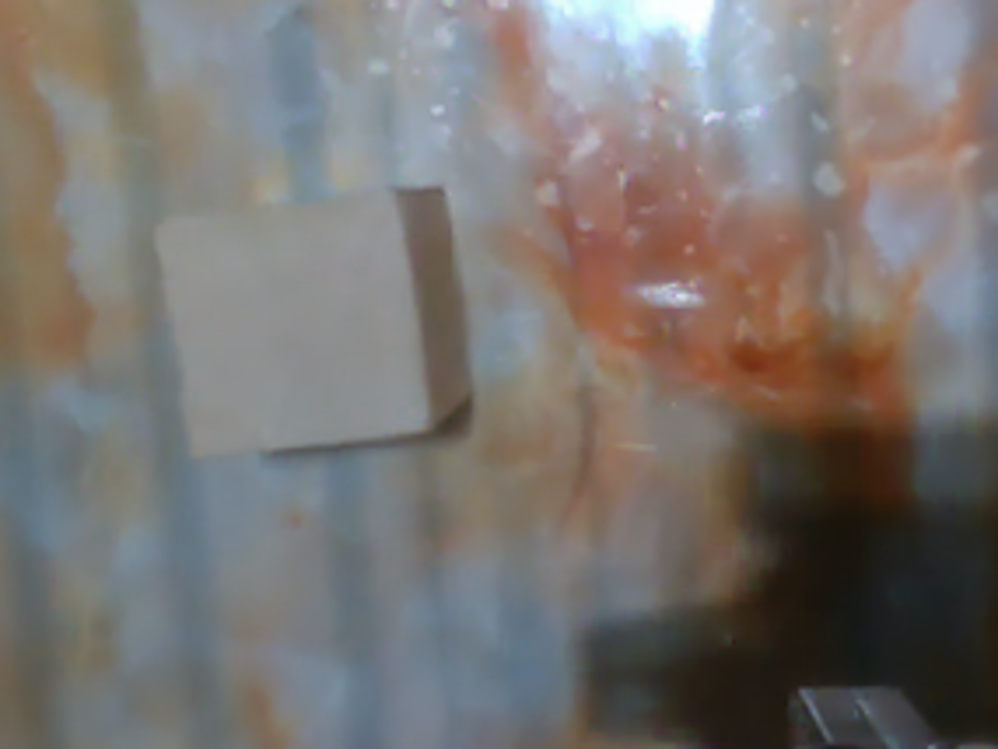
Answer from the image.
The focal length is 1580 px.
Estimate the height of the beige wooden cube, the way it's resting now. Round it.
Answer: Its top is 0.06 m up.
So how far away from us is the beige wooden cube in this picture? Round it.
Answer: Close to 0.37 m.
